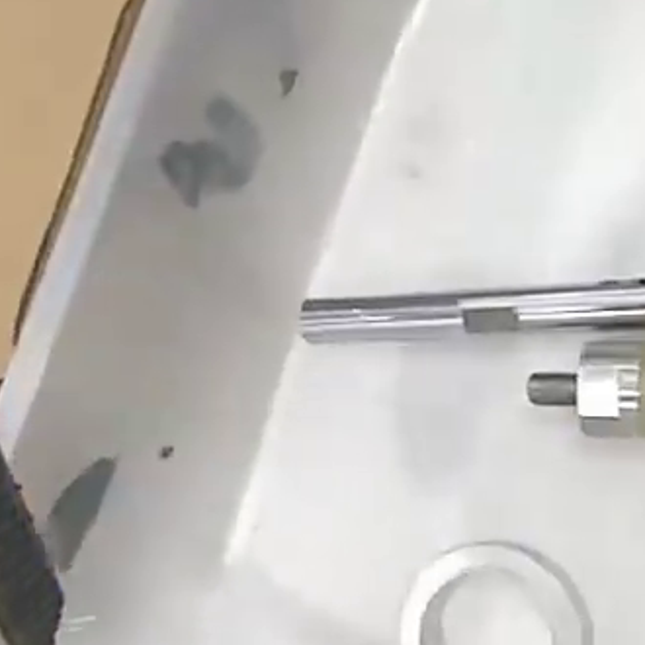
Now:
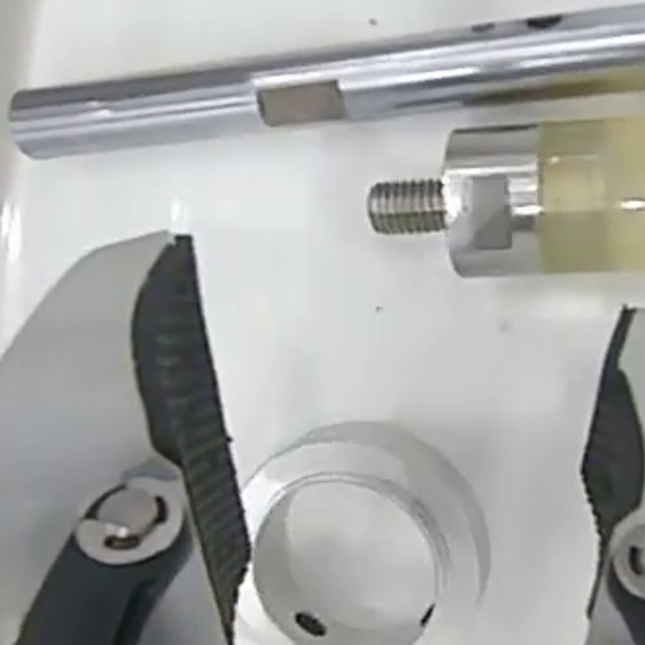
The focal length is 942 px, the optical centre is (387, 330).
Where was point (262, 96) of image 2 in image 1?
[466, 313]
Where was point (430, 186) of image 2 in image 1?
[569, 376]
